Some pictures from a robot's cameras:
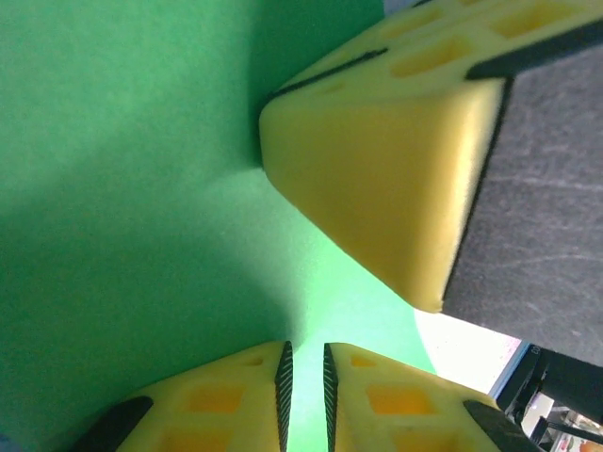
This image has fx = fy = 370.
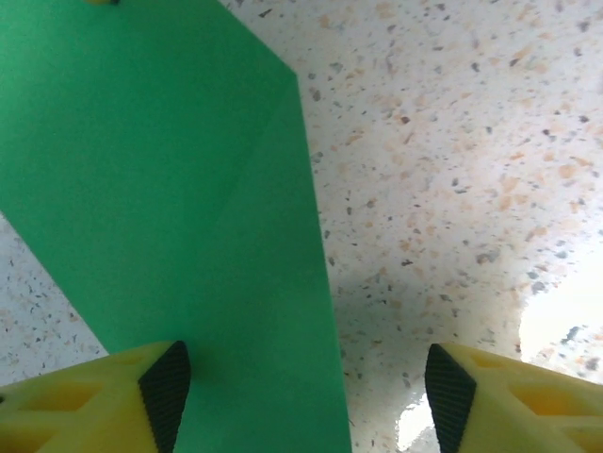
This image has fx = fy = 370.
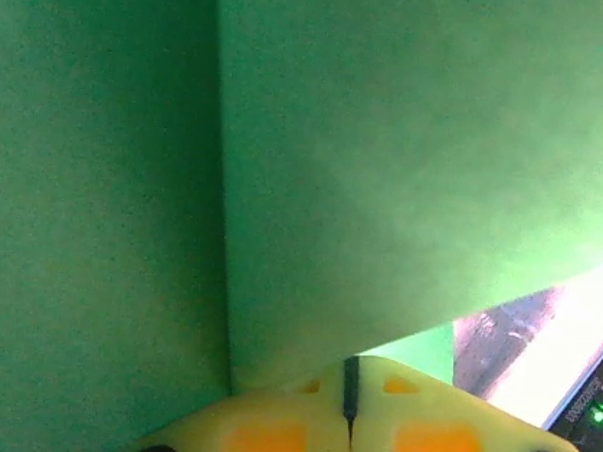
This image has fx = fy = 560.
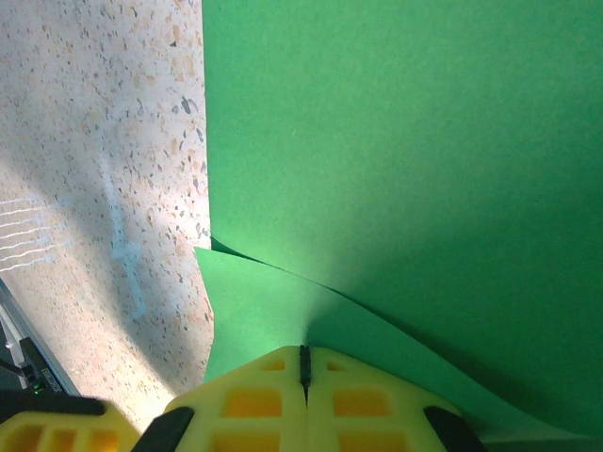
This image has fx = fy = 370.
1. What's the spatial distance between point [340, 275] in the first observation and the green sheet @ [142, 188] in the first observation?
I get 5.9 centimeters.
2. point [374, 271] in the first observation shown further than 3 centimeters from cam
Yep.
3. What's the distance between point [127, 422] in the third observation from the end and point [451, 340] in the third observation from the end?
About 8.5 centimeters, straight-line.
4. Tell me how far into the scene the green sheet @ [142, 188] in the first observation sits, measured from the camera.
It's 5.6 centimeters away.
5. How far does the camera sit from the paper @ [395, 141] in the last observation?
6.3 centimeters or so.
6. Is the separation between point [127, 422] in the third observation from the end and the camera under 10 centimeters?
Yep.
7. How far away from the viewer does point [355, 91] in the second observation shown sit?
Looks like 10.7 centimeters.
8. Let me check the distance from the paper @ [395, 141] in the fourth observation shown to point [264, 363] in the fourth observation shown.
Looks like 5.3 centimeters.
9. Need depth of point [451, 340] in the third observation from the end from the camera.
The depth is 10.5 centimeters.
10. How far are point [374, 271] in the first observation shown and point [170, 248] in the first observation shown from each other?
It's about 3.4 centimeters.
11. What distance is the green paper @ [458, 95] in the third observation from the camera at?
I'd say 6.2 centimeters.
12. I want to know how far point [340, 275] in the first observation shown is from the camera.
About 9.9 centimeters.
